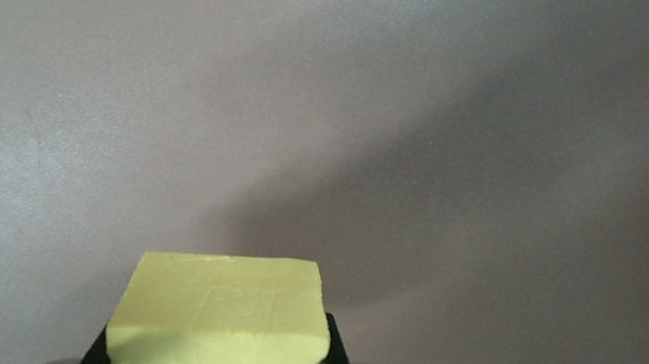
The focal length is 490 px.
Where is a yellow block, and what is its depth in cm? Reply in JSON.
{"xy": [217, 338], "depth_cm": 12.5}
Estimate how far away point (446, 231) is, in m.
0.251
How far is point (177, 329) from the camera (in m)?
0.125
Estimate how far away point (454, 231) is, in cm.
25.1
